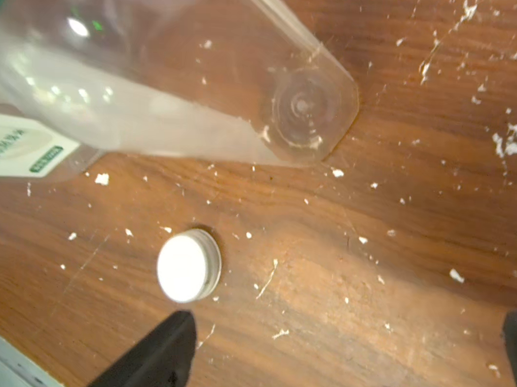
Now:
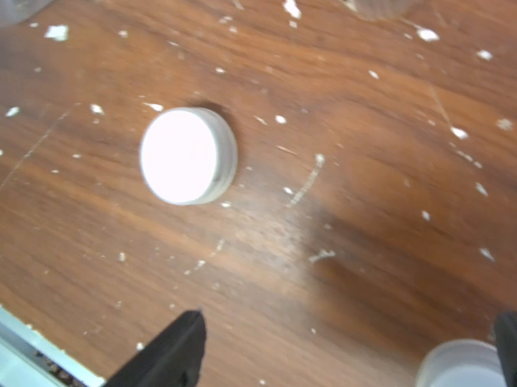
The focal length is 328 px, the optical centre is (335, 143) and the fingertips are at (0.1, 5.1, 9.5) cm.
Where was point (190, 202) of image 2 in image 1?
[190, 299]
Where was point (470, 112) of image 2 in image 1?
[369, 225]
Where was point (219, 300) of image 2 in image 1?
[213, 372]
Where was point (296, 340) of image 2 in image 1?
out of view
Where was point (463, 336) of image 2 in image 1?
out of view
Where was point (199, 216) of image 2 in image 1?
[198, 308]
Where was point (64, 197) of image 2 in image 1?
[107, 298]
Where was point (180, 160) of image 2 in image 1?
[182, 270]
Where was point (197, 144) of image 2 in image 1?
[193, 259]
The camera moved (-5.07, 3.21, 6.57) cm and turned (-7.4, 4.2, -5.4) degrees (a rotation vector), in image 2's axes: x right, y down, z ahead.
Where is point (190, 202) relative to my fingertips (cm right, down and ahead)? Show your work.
Match in image 1: (190, 299)
Lens distortion: small, but non-square pixels can throw off triangulation
Depth ≈ 14.1 cm
Right of the camera ≈ -6.3 cm
Down from the camera ≈ 2.4 cm
Offset = (right, down, depth) - fingertips = (-6.3, 2.4, 14.1) - (0.1, 5.1, 9.5) = (-6.4, -2.7, 4.6) cm
Between the fingers? no
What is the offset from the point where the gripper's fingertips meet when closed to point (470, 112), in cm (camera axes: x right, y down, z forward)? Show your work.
Match in image 1: (369, 225)
Lens distortion: small
Without the rotation = (369, 225) rotated by (7.4, -4.2, 5.4) degrees = (339, 183)
Parallax in x = 339 - 470 = -131 px
Pixels from centre = 339 - 335 = 4 px
Depth = (focal length × move right - pixels from centre × move ahead) / parallax = (328 × (-5.07) - 4 × 6.57) / (-131) = (-1662.96 - 26.28) / (-131) = -1689.24 / (-131) = 12.9 cm
Right of the camera = (x - centre x) × depth / focal length = (470 - 335) × 12.9 / 328 = 5.3 cm
Down from the camera = (y - centre y) × depth / focal length = (112 - 143) × 12.9 / 328 = -1.2 cm
Offset = (right, down, depth) - fingertips = (5.3, -1.2, 12.9) - (0.1, 5.1, 9.5) = (5.2, -6.3, 3.4) cm
Between the fingers? no
